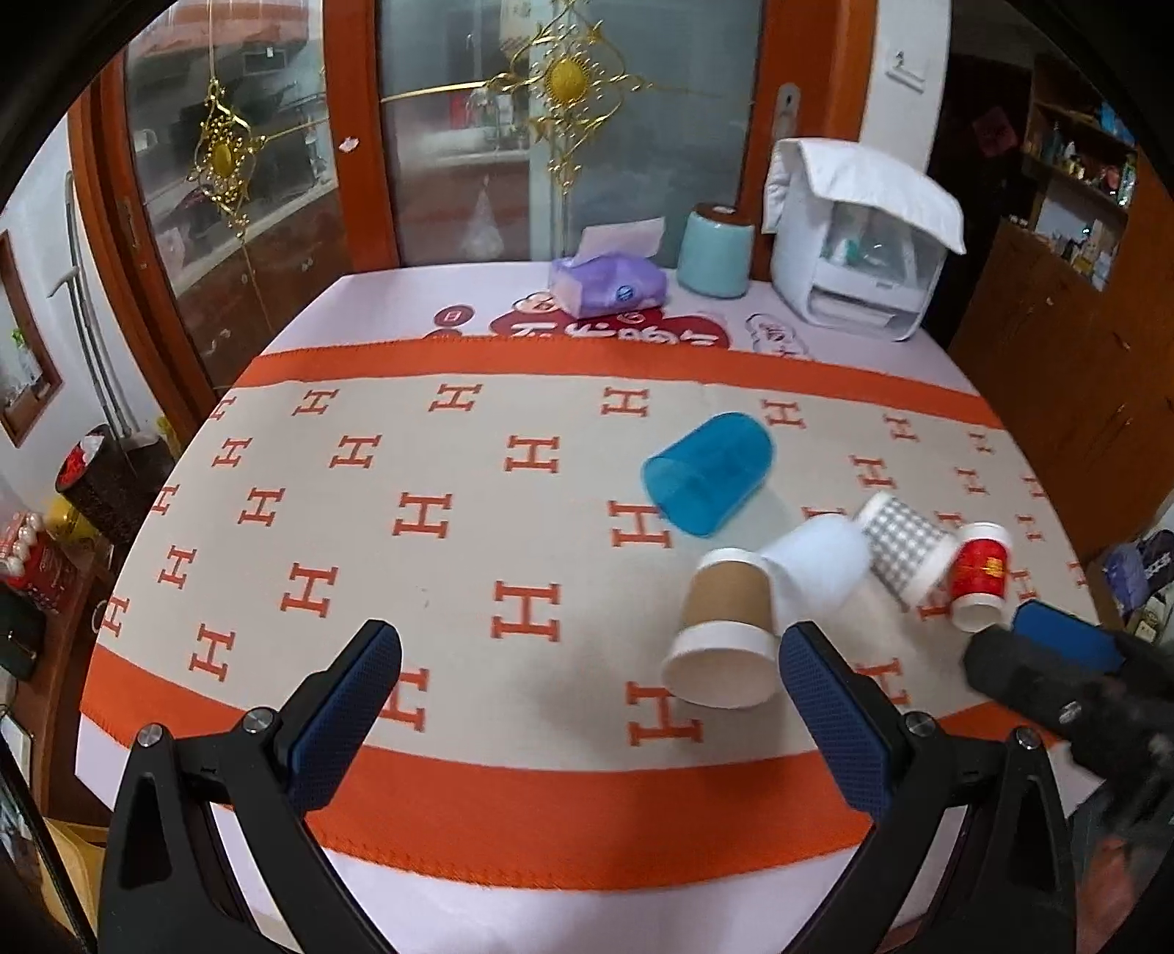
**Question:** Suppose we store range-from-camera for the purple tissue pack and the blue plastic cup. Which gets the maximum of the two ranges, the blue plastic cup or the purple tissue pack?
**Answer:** the purple tissue pack

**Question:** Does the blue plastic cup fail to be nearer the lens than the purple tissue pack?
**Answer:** no

